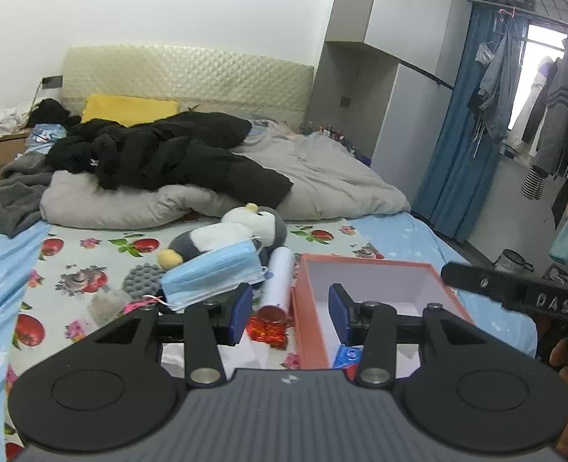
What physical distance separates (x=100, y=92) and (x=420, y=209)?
9.262ft

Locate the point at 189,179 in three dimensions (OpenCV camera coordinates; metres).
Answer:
(-0.254, -0.137, 0.734)

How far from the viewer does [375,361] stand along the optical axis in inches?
2.54

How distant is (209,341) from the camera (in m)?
0.075

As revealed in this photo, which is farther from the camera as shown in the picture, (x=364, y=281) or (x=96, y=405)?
(x=364, y=281)

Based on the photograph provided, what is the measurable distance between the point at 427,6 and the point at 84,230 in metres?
2.409

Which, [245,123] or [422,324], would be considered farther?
[245,123]

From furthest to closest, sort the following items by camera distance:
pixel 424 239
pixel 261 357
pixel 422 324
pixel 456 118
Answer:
pixel 456 118, pixel 424 239, pixel 261 357, pixel 422 324

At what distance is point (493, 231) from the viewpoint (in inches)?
78.16

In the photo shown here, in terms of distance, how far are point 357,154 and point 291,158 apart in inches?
45.50

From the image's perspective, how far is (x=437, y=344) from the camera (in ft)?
0.221

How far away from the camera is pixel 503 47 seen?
3.190 feet

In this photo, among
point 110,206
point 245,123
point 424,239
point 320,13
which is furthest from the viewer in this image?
point 320,13

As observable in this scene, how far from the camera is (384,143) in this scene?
2.036 m

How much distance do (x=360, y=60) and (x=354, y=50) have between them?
0.581 feet

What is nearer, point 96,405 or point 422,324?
point 96,405

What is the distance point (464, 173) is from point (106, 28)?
2924 mm

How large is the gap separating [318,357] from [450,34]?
2.525 meters

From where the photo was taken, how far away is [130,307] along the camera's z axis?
438 millimetres

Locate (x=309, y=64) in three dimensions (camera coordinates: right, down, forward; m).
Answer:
(0.192, -1.299, 1.975)

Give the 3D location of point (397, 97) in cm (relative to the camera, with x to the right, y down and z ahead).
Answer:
(83.2, -98.1, 184.0)

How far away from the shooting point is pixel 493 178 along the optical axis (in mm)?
1952

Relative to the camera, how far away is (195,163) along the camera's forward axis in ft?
2.384
